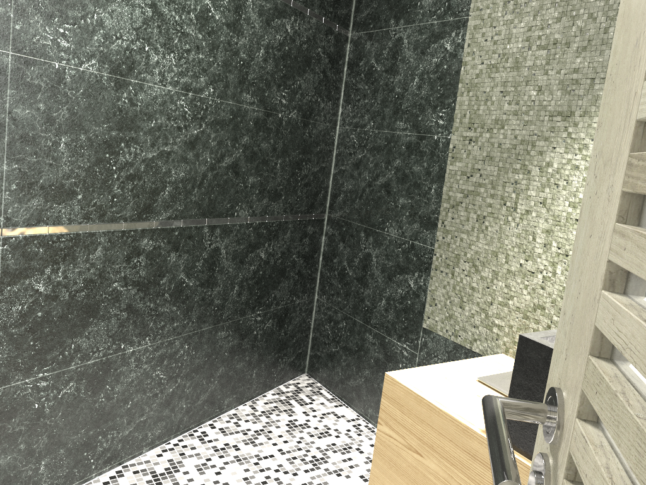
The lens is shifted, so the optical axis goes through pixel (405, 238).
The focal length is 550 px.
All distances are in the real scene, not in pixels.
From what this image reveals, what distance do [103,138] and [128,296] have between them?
648 millimetres

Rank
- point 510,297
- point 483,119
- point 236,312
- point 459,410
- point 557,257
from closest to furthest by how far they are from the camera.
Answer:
1. point 459,410
2. point 557,257
3. point 510,297
4. point 483,119
5. point 236,312

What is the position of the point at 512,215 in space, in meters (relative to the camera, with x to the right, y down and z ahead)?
(0.46, -0.10, 2.35)

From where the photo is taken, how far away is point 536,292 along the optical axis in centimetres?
225

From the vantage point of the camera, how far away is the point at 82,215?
6.59 feet

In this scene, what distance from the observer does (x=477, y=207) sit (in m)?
2.52

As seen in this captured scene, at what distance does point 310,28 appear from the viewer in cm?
301

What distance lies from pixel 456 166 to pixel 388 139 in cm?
58

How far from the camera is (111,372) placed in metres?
2.26

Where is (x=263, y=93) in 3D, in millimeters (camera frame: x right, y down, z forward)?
(-713, -725, 2766)

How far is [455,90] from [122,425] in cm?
212

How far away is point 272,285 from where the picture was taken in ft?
10.3

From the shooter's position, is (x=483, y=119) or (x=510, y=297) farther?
(x=483, y=119)

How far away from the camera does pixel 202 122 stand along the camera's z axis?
2439 mm

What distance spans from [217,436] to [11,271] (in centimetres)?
133

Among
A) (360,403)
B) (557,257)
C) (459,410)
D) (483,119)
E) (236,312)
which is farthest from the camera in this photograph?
(360,403)

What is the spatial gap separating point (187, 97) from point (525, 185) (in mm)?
1477

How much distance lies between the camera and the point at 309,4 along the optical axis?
9.72 feet

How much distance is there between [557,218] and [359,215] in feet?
4.50

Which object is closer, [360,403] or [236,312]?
[236,312]

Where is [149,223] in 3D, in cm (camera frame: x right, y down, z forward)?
(-106, -6, 228)

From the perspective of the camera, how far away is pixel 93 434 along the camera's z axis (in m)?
2.23

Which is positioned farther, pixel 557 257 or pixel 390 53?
pixel 390 53
